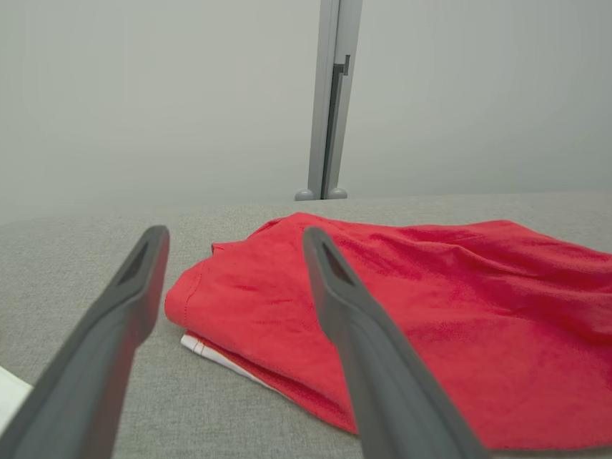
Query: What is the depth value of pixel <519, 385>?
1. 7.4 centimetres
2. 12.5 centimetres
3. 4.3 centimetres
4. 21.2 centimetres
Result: 4. 21.2 centimetres
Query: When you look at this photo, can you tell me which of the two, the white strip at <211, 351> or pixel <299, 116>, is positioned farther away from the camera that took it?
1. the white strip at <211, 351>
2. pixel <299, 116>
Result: 2. pixel <299, 116>
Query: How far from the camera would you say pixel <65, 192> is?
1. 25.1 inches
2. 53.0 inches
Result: 1. 25.1 inches
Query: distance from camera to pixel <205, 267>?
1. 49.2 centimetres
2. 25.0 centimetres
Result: 2. 25.0 centimetres
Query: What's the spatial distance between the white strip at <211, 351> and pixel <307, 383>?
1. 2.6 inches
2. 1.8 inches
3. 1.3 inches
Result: 1. 2.6 inches
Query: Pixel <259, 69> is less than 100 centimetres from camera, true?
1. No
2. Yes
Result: 2. Yes
